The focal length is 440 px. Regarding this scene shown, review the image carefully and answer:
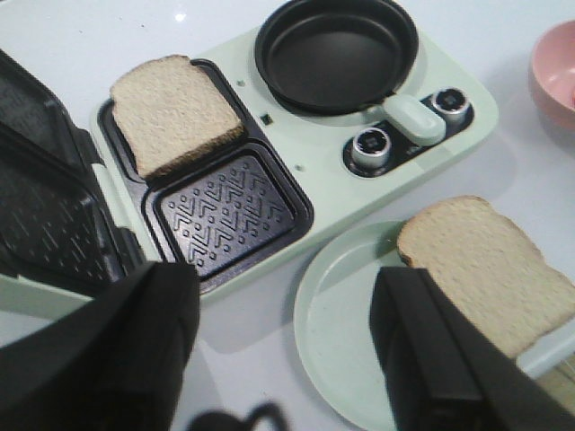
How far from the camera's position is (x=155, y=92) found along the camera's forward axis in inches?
17.96

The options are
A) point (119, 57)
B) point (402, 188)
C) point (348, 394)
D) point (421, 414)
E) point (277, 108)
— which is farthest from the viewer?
point (119, 57)

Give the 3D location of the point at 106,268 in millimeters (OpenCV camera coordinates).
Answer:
(-133, 53, 323)

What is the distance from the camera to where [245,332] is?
0.40m

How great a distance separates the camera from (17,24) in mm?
639

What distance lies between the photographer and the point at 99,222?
356 millimetres

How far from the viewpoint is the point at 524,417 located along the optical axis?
0.06m

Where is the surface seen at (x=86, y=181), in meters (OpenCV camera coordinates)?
(-0.172, -0.012, 0.378)

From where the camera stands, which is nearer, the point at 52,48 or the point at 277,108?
the point at 277,108

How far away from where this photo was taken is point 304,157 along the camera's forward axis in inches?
16.21

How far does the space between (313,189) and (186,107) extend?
157mm

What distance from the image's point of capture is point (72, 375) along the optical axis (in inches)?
2.69

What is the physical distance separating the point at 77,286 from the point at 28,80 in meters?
0.23

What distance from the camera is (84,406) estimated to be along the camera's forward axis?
72 mm

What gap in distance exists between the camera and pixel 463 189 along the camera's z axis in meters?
0.45

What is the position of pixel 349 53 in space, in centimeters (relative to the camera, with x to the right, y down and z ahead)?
(6.6, -15.1, 47.1)

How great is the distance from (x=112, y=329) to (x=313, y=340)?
32.6cm

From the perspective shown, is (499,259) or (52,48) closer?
(499,259)

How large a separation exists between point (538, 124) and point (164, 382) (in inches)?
19.63

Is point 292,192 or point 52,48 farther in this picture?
point 52,48

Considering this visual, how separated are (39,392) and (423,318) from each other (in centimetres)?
6.9

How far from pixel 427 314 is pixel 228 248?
0.30 meters

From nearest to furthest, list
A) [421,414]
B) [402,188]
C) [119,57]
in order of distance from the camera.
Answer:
[421,414], [402,188], [119,57]
